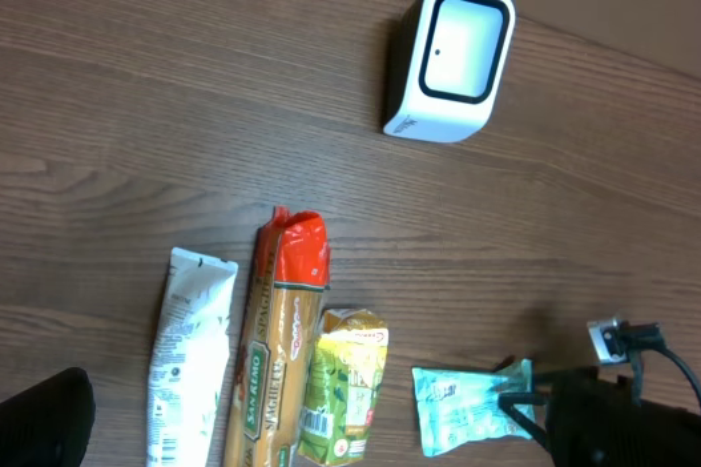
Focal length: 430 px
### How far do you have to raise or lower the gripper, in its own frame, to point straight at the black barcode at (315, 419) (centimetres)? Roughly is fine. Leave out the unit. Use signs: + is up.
-23

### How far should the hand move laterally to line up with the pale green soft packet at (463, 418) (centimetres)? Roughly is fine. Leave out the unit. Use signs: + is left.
-15

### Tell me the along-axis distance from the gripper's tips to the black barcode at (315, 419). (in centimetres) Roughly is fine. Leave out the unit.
20

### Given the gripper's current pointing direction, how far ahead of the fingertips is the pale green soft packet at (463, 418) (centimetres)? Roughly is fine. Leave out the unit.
24

